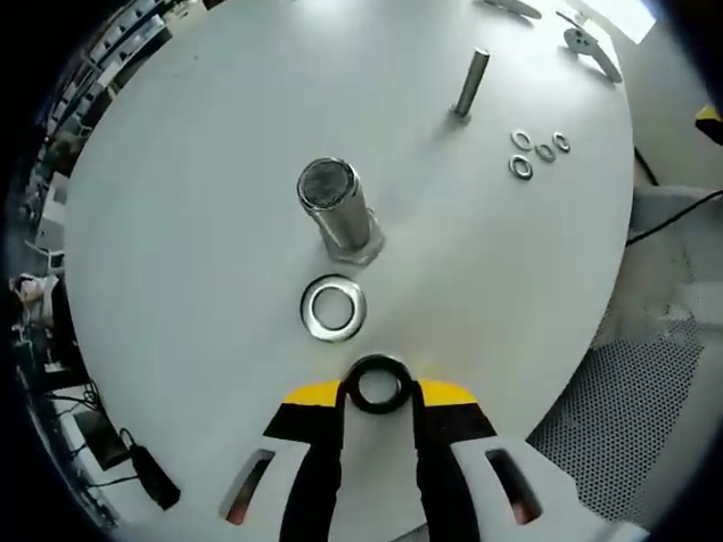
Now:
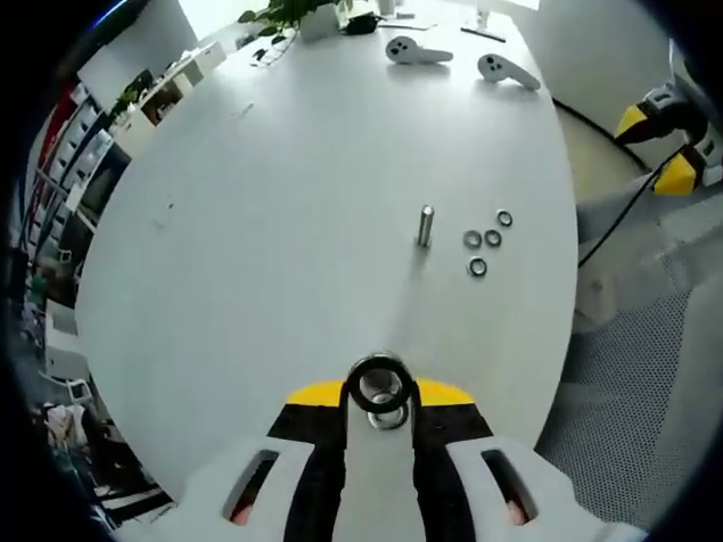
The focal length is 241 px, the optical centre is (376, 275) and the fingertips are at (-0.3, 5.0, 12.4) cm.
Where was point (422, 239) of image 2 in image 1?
[462, 107]
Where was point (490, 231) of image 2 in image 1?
[543, 146]
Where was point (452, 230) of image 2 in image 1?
[500, 121]
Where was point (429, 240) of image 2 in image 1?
[470, 110]
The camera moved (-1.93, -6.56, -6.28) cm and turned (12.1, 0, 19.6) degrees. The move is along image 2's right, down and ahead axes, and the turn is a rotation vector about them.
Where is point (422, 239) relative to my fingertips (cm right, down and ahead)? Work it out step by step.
In image 1: (462, 107)
Lens distortion: too large to triangulate
Estimated depth ≈ 21.1 cm
Right of the camera = (x − centre x) × depth / focal length = (422 − 376) × 21.1 / 241 = 4.0 cm
Down from the camera = (y − centre y) × depth / focal length = (239 − 275) × 21.1 / 241 = -3.2 cm
From the fingertips = (right, down, depth) − fingertips = (4.0, -3.2, 21.1) − (-0.3, 5.0, 12.4) = (4.3, -8.2, 8.7) cm
Between the fingers? no
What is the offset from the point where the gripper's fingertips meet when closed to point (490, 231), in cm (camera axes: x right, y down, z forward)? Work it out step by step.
In image 1: (543, 146)
Lens distortion: too large to triangulate
Estimated depth ≈ 22.0 cm
Right of the camera ≈ 11.4 cm
Down from the camera ≈ -4.4 cm
From the fingertips = (right, down, depth) − fingertips = (11.4, -4.4, 22.0) − (-0.3, 5.0, 12.4) = (11.7, -9.4, 9.6) cm
Between the fingers? no
